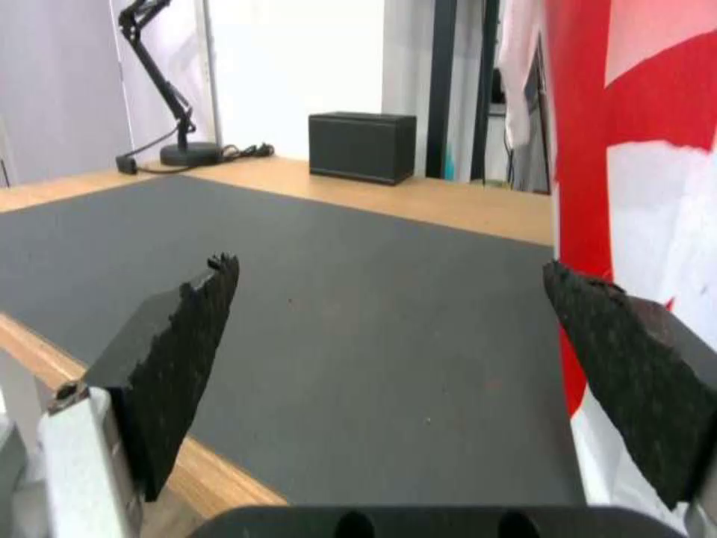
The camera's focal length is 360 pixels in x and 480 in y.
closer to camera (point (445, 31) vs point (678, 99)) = Point (678, 99)
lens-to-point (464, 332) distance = 31.7 cm
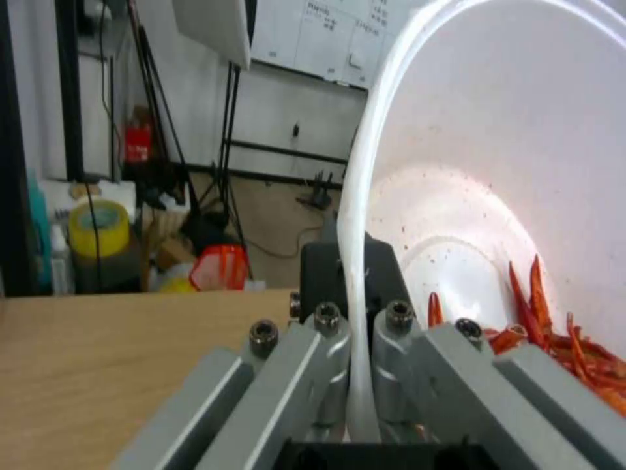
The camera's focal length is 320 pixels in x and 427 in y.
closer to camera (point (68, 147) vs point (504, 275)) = Point (504, 275)
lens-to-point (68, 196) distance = 90.7 cm
